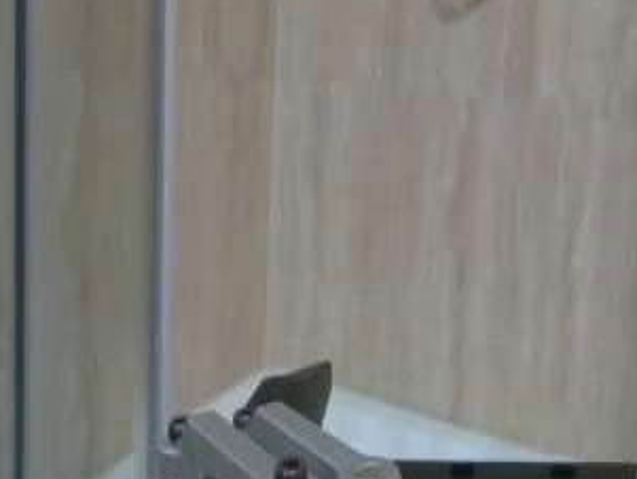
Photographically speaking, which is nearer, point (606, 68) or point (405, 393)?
point (606, 68)

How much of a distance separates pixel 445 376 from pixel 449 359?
2.5cm

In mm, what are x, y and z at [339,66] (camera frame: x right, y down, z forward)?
(40, -233, 1245)

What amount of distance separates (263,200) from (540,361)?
0.55m

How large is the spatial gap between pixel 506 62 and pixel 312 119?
37.1 centimetres

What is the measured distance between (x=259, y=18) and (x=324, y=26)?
0.377 feet

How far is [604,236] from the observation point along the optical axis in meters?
1.05

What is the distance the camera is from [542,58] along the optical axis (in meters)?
1.07

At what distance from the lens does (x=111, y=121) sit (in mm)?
1019

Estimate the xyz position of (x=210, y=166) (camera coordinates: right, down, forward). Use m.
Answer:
(-0.172, -0.093, 1.199)

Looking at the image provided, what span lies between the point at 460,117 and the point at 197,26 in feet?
1.43

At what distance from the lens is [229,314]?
1.29 metres

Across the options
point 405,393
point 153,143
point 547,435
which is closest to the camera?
point 153,143

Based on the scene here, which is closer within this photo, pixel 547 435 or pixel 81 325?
pixel 81 325

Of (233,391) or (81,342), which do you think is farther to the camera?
(233,391)

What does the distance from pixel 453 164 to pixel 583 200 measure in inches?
8.82

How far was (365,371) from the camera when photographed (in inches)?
50.95

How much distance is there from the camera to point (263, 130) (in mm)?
1303

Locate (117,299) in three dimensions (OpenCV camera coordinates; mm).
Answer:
(-277, 61, 1073)

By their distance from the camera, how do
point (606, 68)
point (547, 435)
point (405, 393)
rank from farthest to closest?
point (405, 393), point (547, 435), point (606, 68)

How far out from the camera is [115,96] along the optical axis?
3.331 ft

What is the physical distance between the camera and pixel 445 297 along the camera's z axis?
3.923ft

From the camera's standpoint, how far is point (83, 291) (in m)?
1.02
